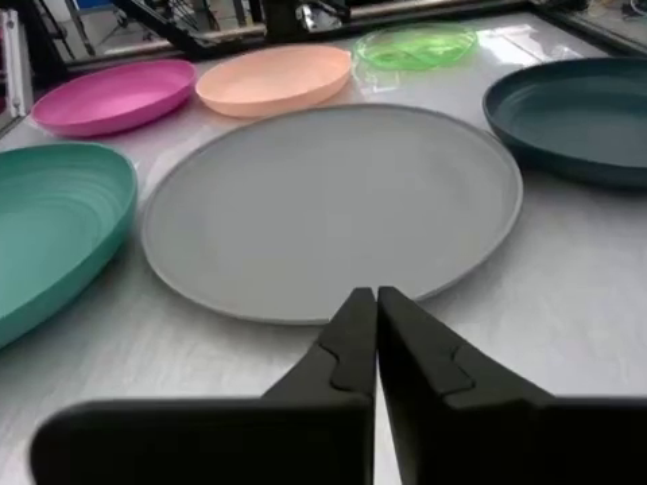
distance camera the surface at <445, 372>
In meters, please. Approximately 0.065m
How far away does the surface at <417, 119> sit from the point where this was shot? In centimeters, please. Approximately 38.5cm
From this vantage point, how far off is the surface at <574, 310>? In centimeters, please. Approximately 22.4cm
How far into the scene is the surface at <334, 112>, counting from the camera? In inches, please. Approximately 16.5in
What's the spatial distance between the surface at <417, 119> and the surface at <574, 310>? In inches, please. Approximately 8.7in
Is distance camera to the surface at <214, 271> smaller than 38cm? Yes
